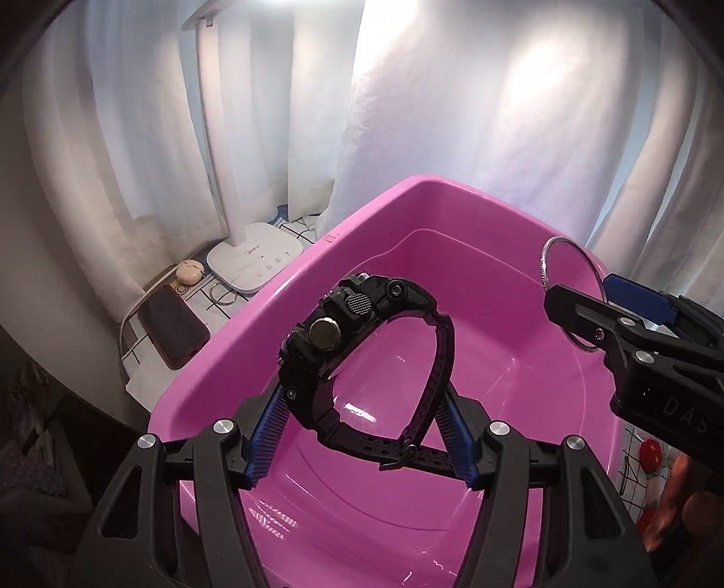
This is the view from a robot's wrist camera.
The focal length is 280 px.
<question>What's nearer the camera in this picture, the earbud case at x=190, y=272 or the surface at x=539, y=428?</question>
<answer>The surface at x=539, y=428.</answer>
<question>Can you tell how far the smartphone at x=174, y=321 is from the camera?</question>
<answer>35 centimeters.</answer>
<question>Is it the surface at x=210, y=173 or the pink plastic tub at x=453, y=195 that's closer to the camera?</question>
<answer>The pink plastic tub at x=453, y=195.</answer>
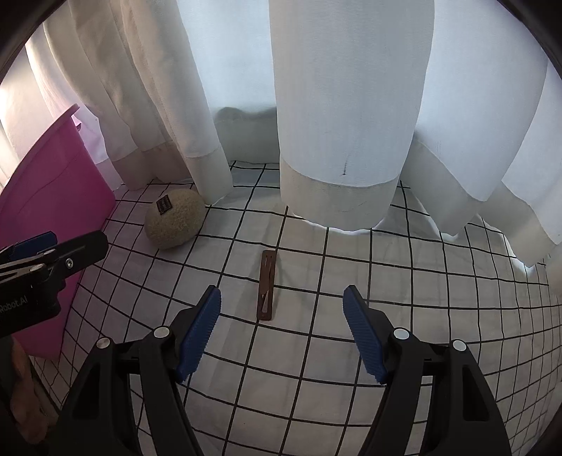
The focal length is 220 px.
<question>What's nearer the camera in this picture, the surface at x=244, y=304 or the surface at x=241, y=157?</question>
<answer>The surface at x=244, y=304.</answer>
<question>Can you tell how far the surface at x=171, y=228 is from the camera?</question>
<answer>20 centimeters.</answer>
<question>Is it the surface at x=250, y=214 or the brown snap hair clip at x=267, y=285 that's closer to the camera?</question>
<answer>The brown snap hair clip at x=267, y=285.</answer>
